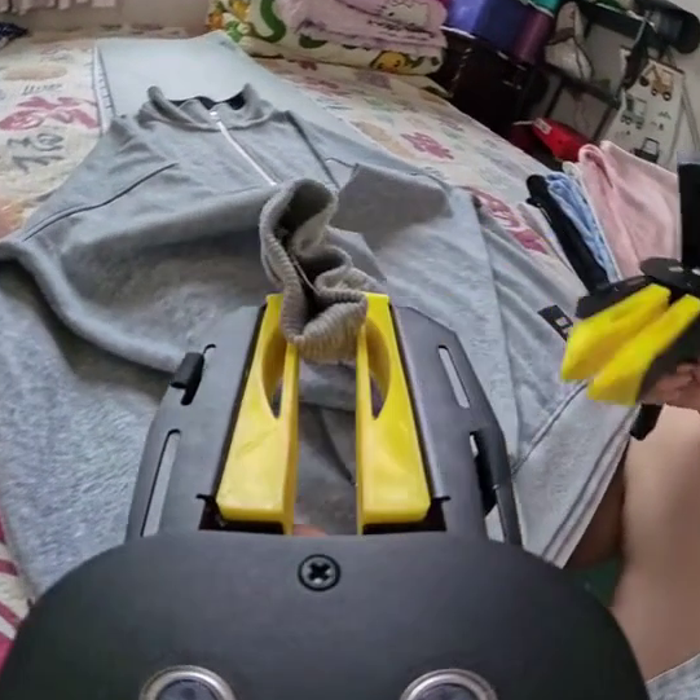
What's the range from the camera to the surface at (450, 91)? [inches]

67.3 inches

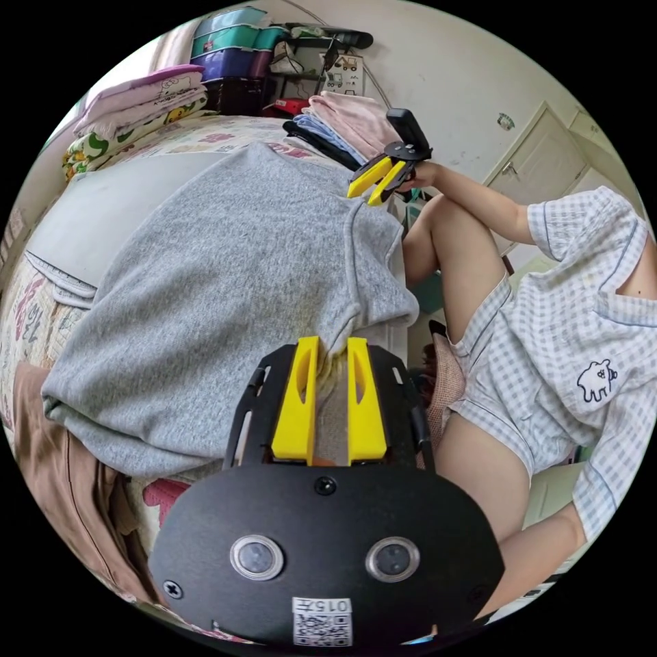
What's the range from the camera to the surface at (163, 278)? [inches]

7.6 inches

